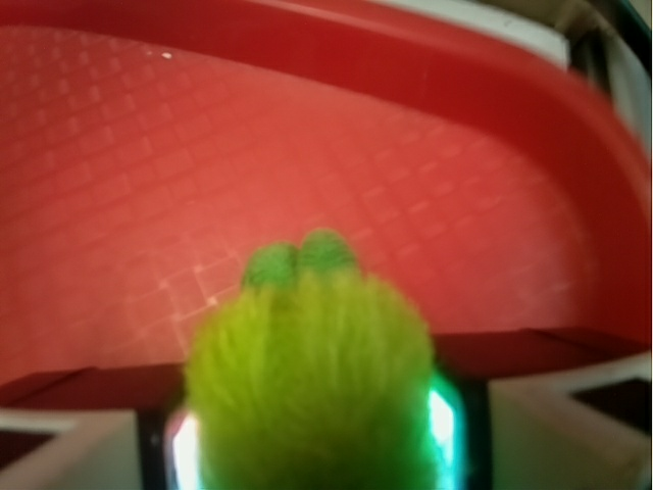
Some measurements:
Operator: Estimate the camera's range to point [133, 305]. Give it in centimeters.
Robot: 8.1 cm
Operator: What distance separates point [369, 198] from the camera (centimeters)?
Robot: 9.1 cm
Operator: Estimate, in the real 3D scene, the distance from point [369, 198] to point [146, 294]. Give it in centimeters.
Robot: 6.3 cm
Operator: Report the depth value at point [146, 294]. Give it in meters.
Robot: 0.082 m
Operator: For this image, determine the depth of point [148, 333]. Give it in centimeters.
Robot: 7.9 cm
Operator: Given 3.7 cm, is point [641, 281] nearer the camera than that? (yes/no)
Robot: No
